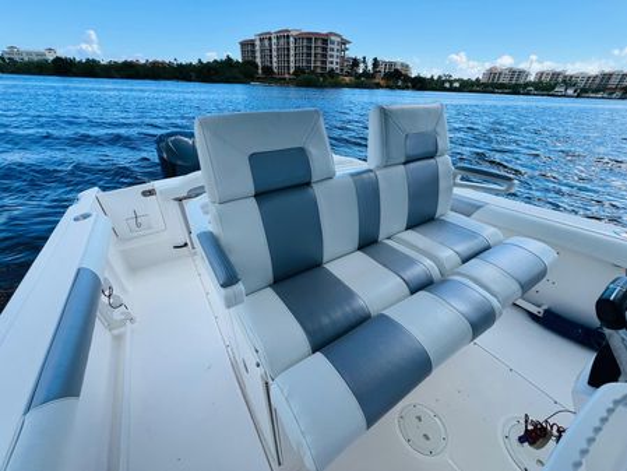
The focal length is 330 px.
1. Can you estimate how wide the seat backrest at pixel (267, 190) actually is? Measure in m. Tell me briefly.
That'd be about 0.53m.
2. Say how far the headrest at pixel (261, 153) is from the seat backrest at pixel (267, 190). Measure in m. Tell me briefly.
My estimate is 0.16m.
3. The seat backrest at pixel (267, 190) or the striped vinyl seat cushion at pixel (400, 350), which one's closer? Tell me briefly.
The striped vinyl seat cushion, it seems.
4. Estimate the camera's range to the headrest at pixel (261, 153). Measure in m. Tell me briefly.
I'd say 1.37m.
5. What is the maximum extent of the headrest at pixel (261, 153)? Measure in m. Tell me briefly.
Maybe 0.54m.
